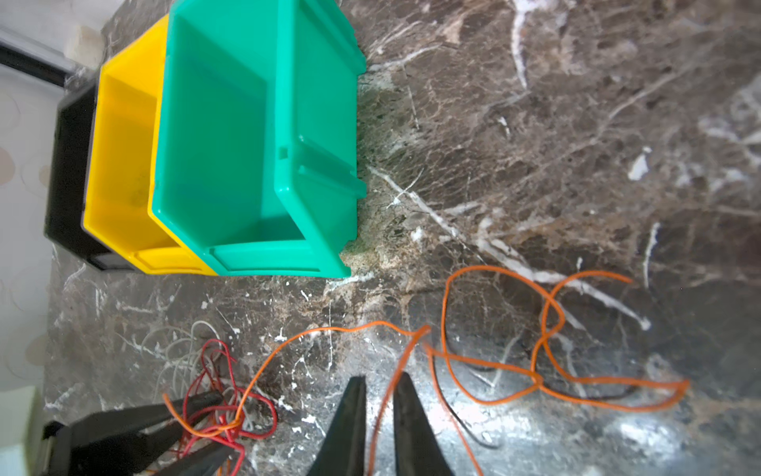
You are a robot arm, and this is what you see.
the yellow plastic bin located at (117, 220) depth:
24.2 centimeters
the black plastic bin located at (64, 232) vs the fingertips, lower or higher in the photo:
Higher
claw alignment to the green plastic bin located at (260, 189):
Left by 10.8 centimeters and up by 1.7 centimeters
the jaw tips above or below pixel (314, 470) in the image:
Above
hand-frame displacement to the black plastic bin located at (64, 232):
Left by 35.0 centimeters, down by 4.0 centimeters and forward by 19.9 centimeters
